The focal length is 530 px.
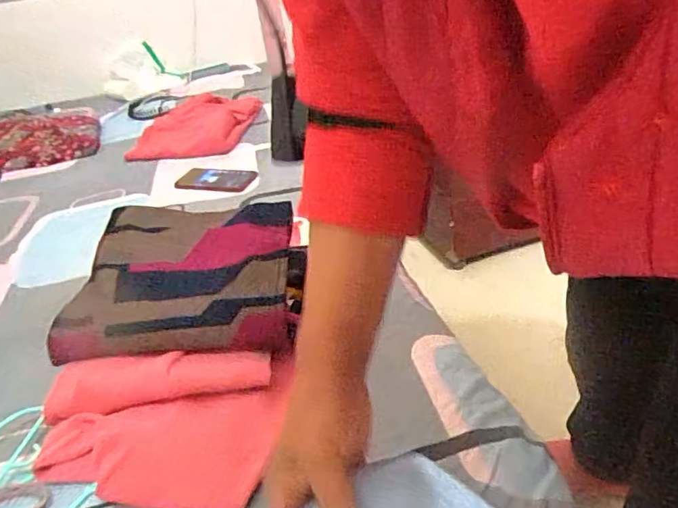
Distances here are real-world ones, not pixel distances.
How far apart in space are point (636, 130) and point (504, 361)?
131.4cm

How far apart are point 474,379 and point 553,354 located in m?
0.895

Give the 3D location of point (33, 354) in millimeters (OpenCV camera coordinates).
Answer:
(-508, 166, 916)

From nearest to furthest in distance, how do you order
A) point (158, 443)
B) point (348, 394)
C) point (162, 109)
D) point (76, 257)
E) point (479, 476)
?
point (348, 394) → point (479, 476) → point (158, 443) → point (76, 257) → point (162, 109)

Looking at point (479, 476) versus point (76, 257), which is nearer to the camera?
point (479, 476)

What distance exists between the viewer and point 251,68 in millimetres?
1686

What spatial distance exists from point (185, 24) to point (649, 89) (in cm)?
176.6

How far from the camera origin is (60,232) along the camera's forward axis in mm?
1035

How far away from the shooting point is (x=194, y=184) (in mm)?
1088

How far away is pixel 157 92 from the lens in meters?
1.530

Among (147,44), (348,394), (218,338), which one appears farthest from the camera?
(147,44)

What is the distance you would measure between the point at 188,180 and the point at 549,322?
984 mm

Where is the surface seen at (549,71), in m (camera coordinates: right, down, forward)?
(0.078, -0.068, 0.194)

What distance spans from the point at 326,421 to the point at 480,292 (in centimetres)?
121.0

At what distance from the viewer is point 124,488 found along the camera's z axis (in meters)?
0.508

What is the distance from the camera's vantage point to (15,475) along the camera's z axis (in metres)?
0.553

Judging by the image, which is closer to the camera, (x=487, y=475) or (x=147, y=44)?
(x=487, y=475)

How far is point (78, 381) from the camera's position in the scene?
0.572 metres

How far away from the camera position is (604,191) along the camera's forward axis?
210 millimetres

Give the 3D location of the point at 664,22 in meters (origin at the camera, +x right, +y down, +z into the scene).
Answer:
(0.102, -0.073, 0.161)

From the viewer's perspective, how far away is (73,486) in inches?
21.02

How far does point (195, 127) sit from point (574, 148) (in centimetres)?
122.2

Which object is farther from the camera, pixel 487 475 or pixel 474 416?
pixel 474 416
